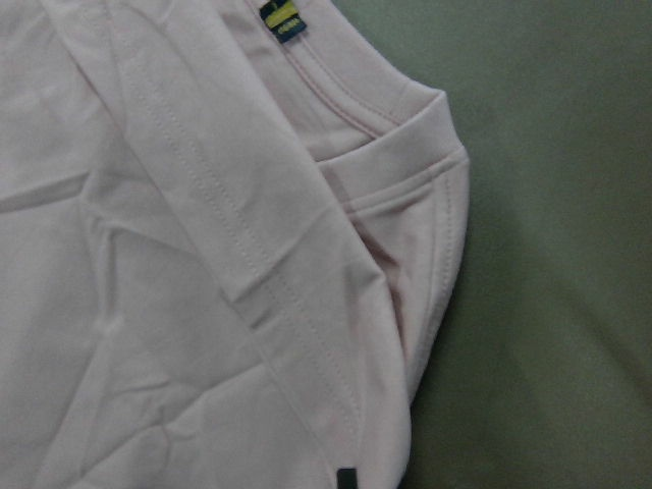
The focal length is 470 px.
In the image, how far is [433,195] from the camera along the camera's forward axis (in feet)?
0.542

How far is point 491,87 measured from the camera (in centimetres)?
16.7

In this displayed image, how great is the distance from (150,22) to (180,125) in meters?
0.041

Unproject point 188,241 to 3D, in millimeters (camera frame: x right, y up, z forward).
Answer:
(-50, 0, 171)

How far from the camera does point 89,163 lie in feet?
0.578

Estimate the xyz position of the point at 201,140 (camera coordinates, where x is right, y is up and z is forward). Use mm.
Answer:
(-45, 37, 170)

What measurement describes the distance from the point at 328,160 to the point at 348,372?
7.5cm

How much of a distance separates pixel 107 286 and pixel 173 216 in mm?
36

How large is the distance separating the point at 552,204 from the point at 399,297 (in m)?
0.062

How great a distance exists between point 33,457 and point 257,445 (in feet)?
0.276

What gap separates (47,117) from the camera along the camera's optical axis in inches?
7.06

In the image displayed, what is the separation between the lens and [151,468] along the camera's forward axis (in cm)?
16.8

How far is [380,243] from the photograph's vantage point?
6.58 inches

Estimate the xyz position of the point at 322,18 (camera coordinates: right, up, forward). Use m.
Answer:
(-0.002, 0.083, 0.173)

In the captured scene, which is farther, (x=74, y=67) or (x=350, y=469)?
(x=74, y=67)

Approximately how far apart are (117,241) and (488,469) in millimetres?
154

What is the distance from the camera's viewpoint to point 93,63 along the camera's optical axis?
0.580 feet

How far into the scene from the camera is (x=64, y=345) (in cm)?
17.4

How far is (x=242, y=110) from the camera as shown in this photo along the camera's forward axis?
0.551 ft
